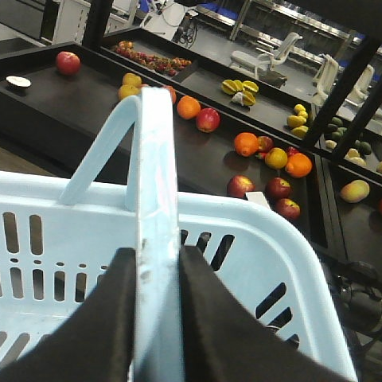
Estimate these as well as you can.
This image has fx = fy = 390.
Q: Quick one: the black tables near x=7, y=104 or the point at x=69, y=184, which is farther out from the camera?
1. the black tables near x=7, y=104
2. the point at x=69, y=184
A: 1
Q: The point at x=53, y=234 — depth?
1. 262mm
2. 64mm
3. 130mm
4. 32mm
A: 1
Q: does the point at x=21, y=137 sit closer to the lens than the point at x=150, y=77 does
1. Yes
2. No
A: 1
